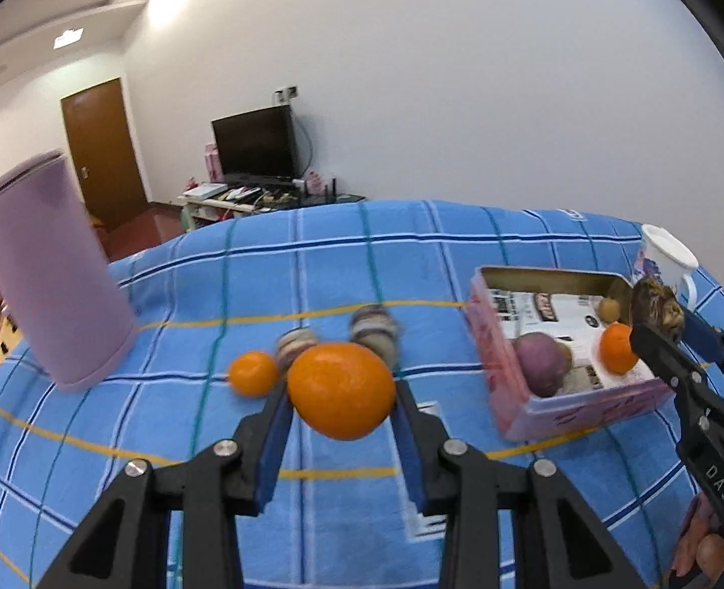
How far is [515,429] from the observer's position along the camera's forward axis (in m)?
0.17

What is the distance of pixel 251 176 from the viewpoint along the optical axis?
180.8cm

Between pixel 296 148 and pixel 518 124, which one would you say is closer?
pixel 518 124

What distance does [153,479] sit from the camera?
0.05 m

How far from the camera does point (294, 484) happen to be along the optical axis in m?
0.16

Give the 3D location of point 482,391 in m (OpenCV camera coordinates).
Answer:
(0.094, 0.073, 0.216)

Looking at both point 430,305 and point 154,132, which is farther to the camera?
point 154,132

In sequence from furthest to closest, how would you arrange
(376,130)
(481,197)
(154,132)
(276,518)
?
(154,132) > (376,130) > (481,197) > (276,518)

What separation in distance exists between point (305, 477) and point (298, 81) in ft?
6.06

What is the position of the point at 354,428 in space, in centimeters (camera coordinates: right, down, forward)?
(-0.2, 4.4, 9.5)

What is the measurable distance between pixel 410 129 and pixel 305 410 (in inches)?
56.75

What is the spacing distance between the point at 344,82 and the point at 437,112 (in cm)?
51.5

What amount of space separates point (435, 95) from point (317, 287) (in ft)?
4.05

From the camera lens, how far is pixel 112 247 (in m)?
2.58

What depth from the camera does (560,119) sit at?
86.0 cm

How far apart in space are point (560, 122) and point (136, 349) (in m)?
1.40

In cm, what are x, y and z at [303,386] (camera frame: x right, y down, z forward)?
(-2.0, 3.1, 9.8)

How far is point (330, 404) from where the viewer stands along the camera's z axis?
0.309 feet

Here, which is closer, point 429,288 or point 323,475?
point 323,475

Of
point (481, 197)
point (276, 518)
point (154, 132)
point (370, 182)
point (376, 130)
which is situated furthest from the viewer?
point (154, 132)

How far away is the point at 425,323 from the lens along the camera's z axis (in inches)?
10.89

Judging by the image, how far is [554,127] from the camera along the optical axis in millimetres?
898

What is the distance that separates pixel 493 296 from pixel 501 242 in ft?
0.28
